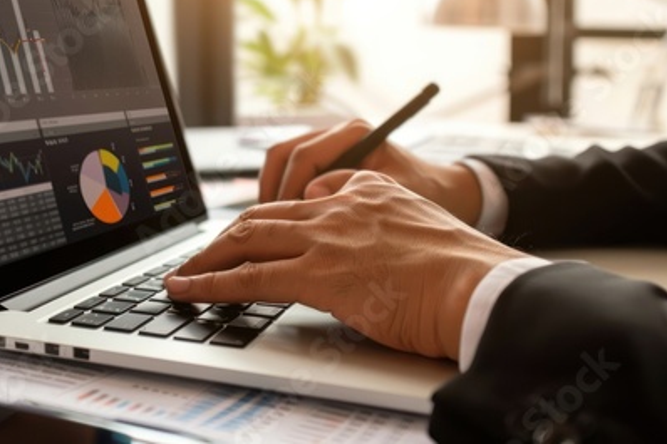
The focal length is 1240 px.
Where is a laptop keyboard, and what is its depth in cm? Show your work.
Location: (170, 314)
Endpoints: (54, 315), (275, 319)
Span in the image = sqrt((275 - 54)^2 + (319 - 315)^2) = 221 px
True span ≈ 13.0 cm
Depth = focal length * true span / span in the image = 1240 * 13.0 / 221 = 72.9 cm
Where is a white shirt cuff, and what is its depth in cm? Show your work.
Location: (488, 302)
Endpoints: (460, 367), (518, 258)
Span in the image = sqrt((518 - 460)^2 + (367 - 258)^2) = 123 px
True span ≈ 6.6 cm
Depth = focal length * true span / span in the image = 1240 * 6.6 / 123 = 66.5 cm
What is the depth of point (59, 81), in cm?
85.1
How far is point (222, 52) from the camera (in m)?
2.014
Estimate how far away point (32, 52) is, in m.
0.830
